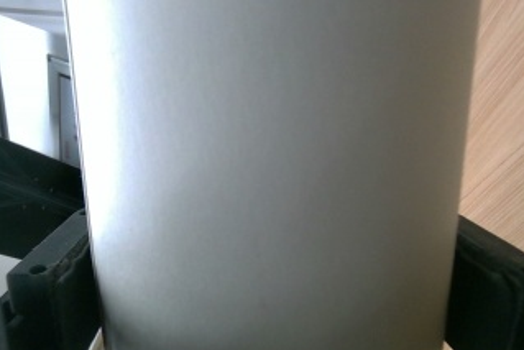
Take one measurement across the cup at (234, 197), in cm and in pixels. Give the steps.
Real size ≈ 6.7 cm
Endpoints: (86, 197), (459, 197)
Size in the image = 459 - 86 = 373 px
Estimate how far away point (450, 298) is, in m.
0.076
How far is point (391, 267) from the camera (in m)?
0.058
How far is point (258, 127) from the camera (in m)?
0.050
